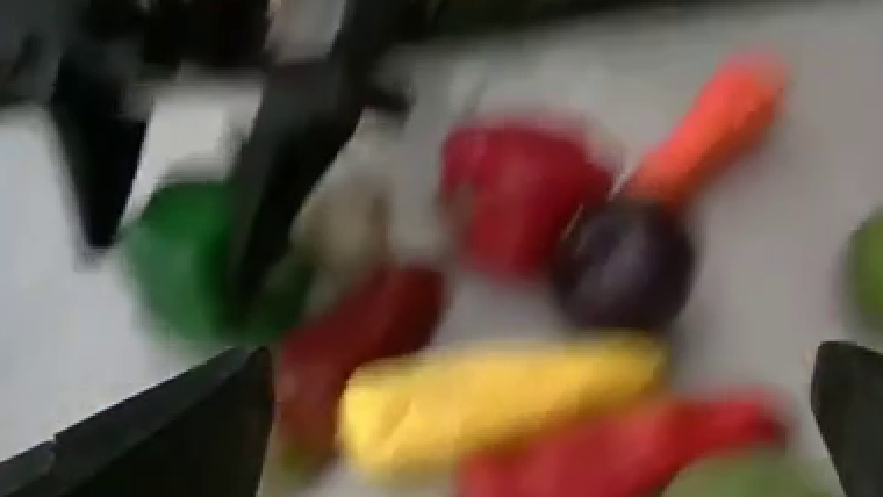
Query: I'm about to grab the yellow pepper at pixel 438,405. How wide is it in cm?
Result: roughly 3.4 cm
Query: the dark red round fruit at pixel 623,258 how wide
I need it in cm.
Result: roughly 5.2 cm
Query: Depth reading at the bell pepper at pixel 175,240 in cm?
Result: roughly 29.4 cm
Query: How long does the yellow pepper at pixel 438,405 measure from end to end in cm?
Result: roughly 11.8 cm
